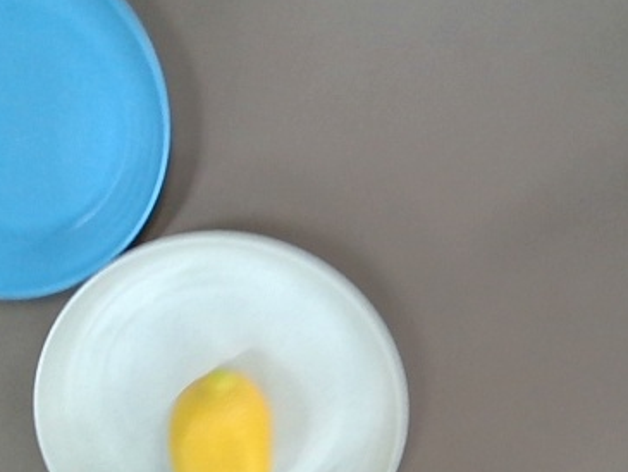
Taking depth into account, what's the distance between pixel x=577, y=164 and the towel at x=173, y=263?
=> no towel in this image
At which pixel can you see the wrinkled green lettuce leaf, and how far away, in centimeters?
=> not found
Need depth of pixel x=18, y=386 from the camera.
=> 42.7 cm
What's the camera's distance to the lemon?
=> 36.6 cm
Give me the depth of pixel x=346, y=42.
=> 39.5 cm
